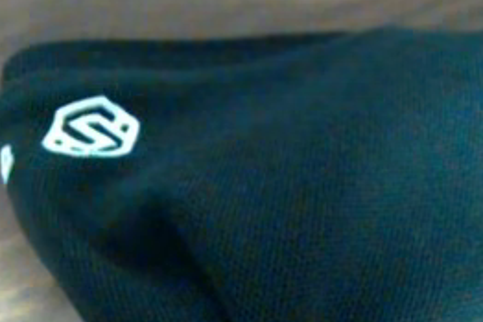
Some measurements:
(1) Where should a robot be, right or left of the white hexagon logo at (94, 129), to pull it away from the side edge of the picture it's nearest?
Solution: Right.
(2) If x were measured rightward from the left edge, which of the white hexagon logo and the image centre would have the higher x, the centre or the object?
Solution: The centre.
